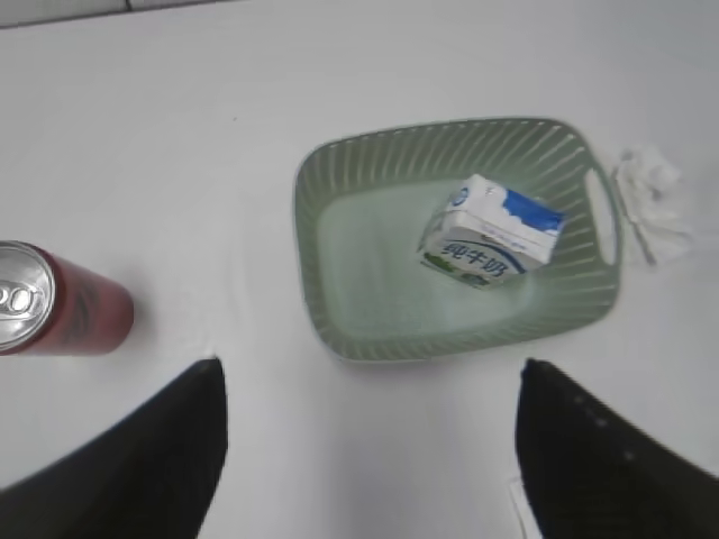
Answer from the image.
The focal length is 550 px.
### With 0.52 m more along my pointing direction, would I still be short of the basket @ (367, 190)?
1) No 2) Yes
1

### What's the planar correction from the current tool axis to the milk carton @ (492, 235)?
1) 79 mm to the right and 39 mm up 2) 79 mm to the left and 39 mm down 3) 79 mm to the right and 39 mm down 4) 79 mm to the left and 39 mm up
3

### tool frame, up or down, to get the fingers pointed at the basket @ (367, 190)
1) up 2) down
2

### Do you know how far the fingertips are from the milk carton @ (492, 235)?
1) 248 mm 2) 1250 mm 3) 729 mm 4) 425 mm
1

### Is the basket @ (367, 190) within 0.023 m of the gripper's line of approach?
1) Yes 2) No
2

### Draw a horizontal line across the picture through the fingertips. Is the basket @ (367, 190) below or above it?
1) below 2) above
2

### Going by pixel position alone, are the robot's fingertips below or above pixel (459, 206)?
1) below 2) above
1

